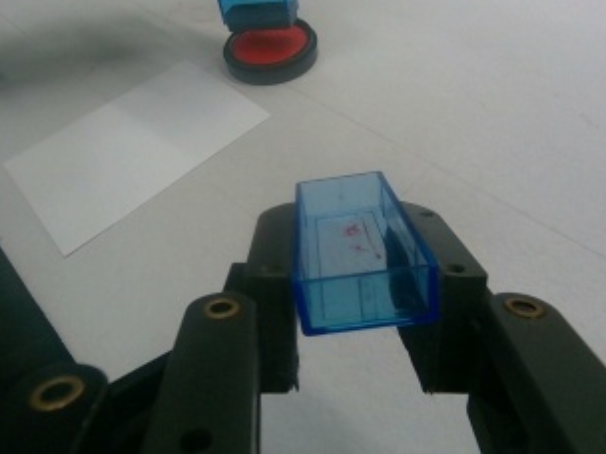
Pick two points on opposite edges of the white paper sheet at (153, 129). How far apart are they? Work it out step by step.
Physical size ≈ 14.8 cm
Opposite edges: (34, 210), (224, 83)
Apparent size = sqrt((224 - 34)^2 + (210 - 83)^2) = 229 px
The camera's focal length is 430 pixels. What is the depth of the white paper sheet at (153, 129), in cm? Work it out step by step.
Depth = focal length * physical size / apparent size = 430 * 14.8 / 229 = 27.8 cm
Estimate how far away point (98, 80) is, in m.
0.330
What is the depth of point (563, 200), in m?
0.221
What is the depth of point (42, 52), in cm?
36.4
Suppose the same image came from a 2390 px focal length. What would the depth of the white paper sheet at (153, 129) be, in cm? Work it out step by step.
Depth = focal length * physical size / apparent size = 2390 * 14.8 / 229 = 154.5 cm
